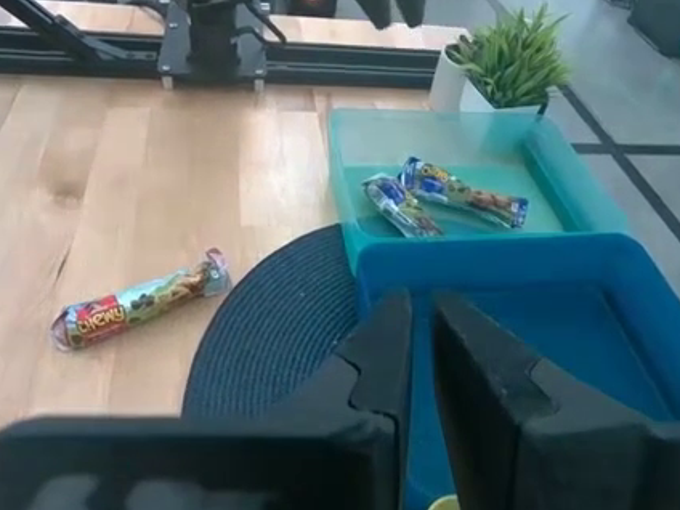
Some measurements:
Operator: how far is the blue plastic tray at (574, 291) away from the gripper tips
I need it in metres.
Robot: 0.438 metres
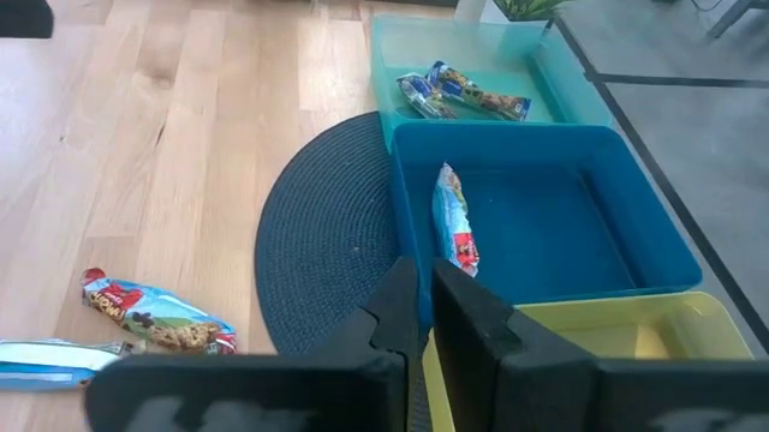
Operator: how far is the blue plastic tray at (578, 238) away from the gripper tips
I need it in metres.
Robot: 0.384 metres
